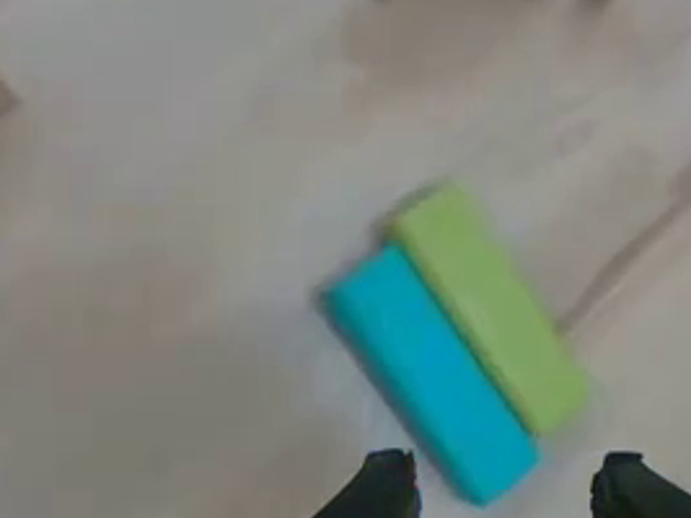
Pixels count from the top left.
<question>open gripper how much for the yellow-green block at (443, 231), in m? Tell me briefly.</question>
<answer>About 0.024 meters, judging by the image.</answer>
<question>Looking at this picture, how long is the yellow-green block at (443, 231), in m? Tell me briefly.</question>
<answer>0.077 meters, roughly.</answer>
